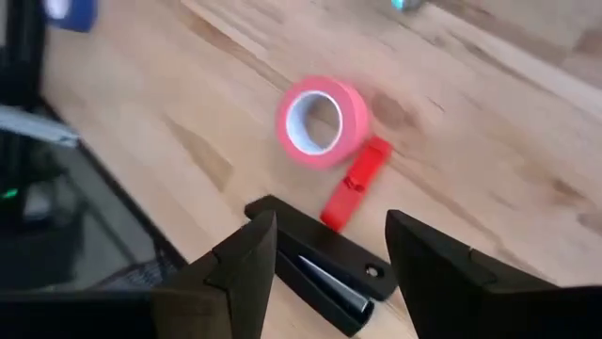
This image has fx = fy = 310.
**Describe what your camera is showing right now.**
A wooden surface holds a roll of pink tape, a small red object and a black tool-like object, with dark gripper fingers at the bottom and a blurry dark area on the left.

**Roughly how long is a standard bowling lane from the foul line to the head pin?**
About 18 metres (60 feet).

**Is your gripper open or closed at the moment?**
It is open.

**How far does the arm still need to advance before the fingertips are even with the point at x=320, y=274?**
Approximately 8.0 cm

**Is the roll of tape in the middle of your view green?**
No, the roll of tape in the middle is pink.

